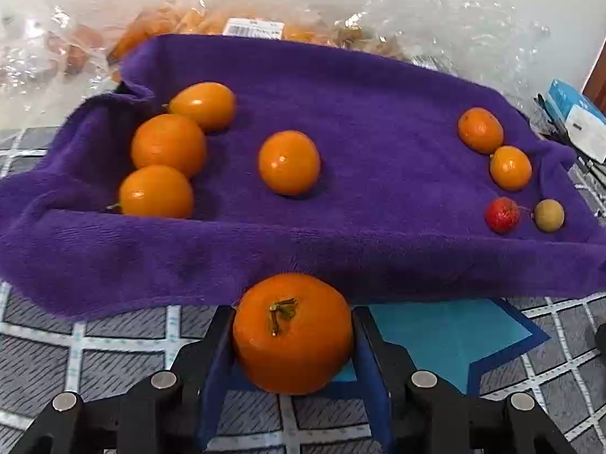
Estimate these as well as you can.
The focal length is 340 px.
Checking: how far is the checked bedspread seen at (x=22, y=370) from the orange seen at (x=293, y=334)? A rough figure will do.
About 4 in apart.
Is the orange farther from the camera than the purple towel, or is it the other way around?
The purple towel is the farther one.
